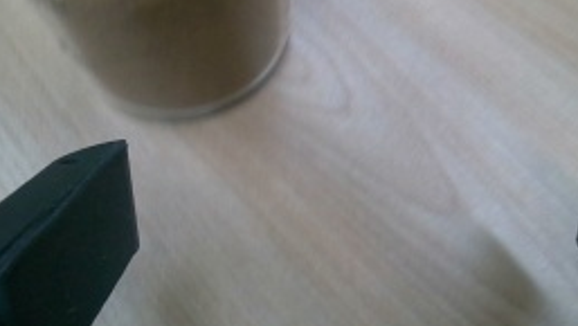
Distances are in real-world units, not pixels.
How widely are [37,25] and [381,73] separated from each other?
11.0 cm

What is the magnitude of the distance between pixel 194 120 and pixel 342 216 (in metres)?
0.051

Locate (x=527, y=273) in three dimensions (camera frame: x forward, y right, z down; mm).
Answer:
(126, 62, 29)

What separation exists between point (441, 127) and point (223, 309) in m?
0.079

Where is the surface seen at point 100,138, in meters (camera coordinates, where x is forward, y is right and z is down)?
(0.141, -0.053, -0.007)

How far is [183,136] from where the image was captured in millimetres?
141

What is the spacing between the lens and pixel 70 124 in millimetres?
142

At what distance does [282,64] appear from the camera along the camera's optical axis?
151mm

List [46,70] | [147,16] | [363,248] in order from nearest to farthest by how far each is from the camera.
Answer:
[147,16] < [363,248] < [46,70]

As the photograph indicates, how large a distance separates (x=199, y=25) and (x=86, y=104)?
0.054 m

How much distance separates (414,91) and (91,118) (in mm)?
96

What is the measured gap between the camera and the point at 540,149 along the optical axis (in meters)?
0.140

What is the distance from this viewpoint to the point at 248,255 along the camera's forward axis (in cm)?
12.8

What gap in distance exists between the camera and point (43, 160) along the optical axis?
0.138m

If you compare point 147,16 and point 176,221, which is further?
point 176,221

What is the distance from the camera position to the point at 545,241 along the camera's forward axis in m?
0.129

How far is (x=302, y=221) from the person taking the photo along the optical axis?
13.1 centimetres

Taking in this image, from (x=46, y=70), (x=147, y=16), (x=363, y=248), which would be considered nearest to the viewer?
(x=147, y=16)

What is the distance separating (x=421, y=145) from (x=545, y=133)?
3.8 centimetres

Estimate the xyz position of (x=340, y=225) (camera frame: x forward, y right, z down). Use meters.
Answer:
(0.131, 0.014, 0.017)

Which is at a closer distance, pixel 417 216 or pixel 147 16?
pixel 147 16

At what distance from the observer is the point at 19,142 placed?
14.0 cm

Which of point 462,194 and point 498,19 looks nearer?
point 462,194
